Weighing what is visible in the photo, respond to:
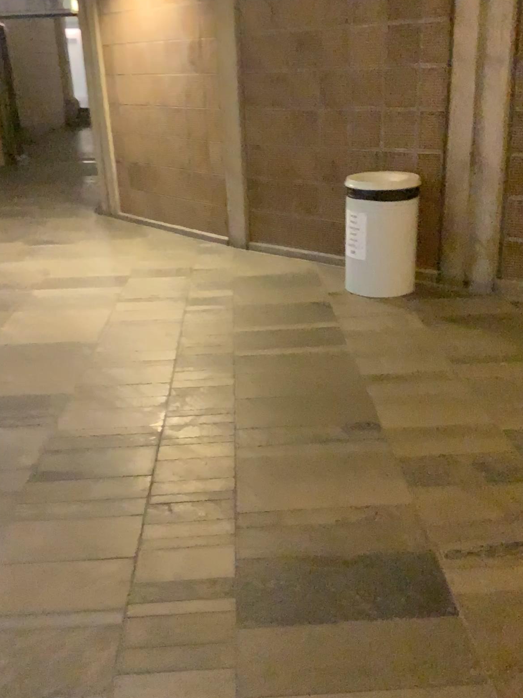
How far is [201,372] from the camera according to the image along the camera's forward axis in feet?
11.4

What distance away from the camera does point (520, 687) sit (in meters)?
1.70

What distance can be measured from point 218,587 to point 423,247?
3.23 m

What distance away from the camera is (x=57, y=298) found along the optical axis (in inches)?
182

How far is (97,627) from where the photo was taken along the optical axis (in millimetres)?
1928

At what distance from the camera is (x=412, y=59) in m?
4.35

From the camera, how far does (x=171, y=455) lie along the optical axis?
2.75m

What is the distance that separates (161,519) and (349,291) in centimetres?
251

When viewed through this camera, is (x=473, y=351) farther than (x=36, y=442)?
Yes

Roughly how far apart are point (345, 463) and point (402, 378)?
0.80m

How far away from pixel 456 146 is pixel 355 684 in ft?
11.3

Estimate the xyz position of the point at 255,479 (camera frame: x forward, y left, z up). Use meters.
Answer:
(2.57, 0.02, -0.47)

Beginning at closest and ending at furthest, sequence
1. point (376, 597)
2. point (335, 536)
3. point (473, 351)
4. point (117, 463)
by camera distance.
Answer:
1. point (376, 597)
2. point (335, 536)
3. point (117, 463)
4. point (473, 351)

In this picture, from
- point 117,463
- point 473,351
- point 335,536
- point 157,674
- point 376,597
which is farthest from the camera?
point 473,351

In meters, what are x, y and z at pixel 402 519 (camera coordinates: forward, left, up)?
(2.32, -0.46, -0.55)

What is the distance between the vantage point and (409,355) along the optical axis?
3.58 metres

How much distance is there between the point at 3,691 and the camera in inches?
68.8

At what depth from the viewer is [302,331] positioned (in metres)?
3.93

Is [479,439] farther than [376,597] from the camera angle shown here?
Yes

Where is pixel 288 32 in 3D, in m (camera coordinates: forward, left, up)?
(4.90, -0.19, 2.20)

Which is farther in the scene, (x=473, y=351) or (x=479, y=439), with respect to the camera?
(x=473, y=351)

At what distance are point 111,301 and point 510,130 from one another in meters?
2.64

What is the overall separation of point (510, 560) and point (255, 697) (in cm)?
87
